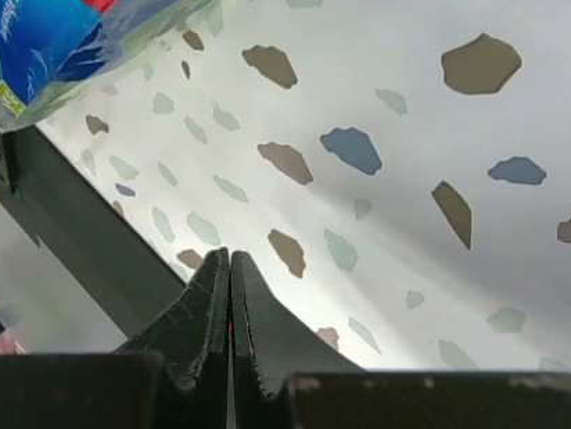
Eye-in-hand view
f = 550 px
Q: The surface at (239, 226) or the surface at (252, 57), farther from camera? Reply in plain English.
A: My answer is the surface at (239, 226).
Q: I need the actual distance from the surface at (252, 57) to the surface at (566, 115), not the on-screen one. No need to be exact. Reply in plain English.
A: About 8 centimetres apart.
Q: Is the surface at (118, 415) more remote from the camera than the surface at (566, 115)? True or false?
A: false
Q: What's the range from the camera to the surface at (191, 213)? No need to be exact. Reply in plain English.
A: Its depth is about 22 centimetres.
Q: What's farther from the viewpoint: the surface at (419, 315) or the surface at (167, 281)? Reply in plain English.
A: Farther: the surface at (167, 281)
Q: Calculate the distance from the surface at (191, 213) to the surface at (118, 415). No need to be exact. Reply in plain English.
A: Somewhere around 19 centimetres.
Q: What is the direct line distance between the surface at (239, 226) and the surface at (167, 281)? No need to be exact. Reply in plain English.
A: ~8 centimetres
